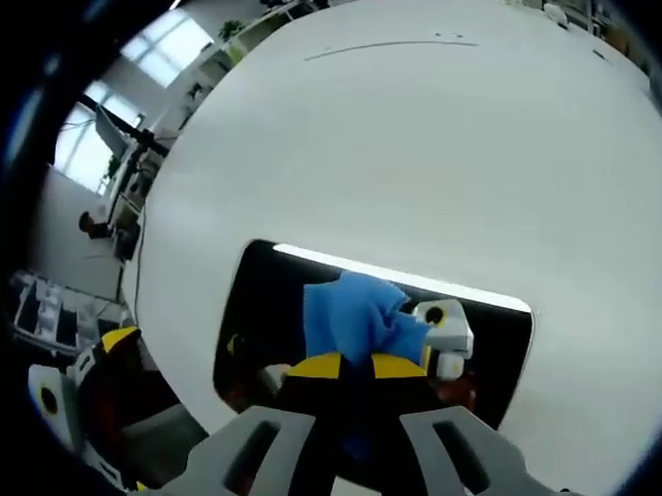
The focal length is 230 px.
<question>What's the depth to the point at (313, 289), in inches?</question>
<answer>5 inches</answer>
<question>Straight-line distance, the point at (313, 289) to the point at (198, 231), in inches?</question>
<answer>8 inches</answer>
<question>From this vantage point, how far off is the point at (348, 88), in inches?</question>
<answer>9 inches</answer>
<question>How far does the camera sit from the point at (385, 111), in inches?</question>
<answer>7 inches</answer>
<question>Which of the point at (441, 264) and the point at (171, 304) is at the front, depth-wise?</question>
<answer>the point at (441, 264)</answer>
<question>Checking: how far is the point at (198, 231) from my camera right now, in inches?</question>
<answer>10 inches</answer>
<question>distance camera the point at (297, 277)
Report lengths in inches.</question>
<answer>6 inches</answer>
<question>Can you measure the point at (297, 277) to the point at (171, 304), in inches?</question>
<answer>9 inches</answer>
